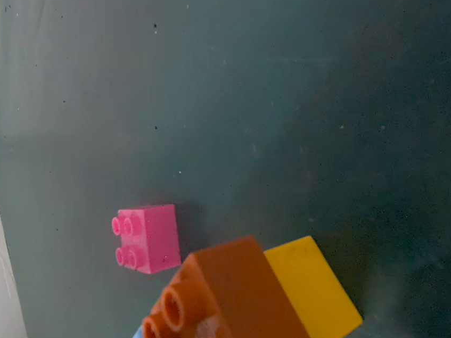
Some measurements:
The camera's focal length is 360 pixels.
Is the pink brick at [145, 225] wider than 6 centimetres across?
no
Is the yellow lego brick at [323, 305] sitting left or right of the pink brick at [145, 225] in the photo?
right
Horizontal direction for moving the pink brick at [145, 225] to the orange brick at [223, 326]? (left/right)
right
